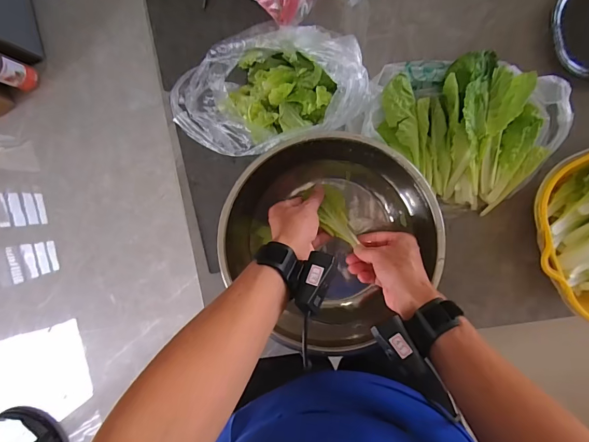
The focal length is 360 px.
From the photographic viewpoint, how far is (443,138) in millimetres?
519

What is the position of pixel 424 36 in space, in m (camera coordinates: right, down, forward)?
(0.196, -0.278, 0.542)

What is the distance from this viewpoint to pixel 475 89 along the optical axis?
1.595 feet

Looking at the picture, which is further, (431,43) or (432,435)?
(431,43)

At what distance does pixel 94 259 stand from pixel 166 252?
0.298 meters

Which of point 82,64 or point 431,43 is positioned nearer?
point 431,43

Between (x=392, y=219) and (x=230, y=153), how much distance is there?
26.3 cm

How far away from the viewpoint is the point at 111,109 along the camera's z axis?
133.4 cm

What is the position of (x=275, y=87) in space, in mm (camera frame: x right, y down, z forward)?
(-28, -192, 524)

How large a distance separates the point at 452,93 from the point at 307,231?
11.12 inches

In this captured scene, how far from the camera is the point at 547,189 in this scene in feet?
1.485

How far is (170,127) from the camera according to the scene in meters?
0.594

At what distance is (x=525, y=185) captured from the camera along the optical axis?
0.524 meters

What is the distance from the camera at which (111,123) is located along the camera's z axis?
4.359 feet

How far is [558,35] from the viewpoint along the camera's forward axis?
1.596 ft

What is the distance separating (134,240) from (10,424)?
98.9 cm

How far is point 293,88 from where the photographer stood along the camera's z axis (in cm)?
52.8

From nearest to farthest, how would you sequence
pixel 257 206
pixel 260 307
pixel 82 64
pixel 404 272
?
pixel 260 307 → pixel 404 272 → pixel 257 206 → pixel 82 64

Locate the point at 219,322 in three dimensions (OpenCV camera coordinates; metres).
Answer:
(-0.071, 0.096, 0.342)

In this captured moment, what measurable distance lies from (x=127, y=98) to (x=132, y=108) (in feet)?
0.138

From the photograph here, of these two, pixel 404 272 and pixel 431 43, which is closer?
pixel 404 272

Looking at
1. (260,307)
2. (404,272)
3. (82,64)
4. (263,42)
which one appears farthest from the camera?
(82,64)

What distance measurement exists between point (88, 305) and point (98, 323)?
8.6 cm
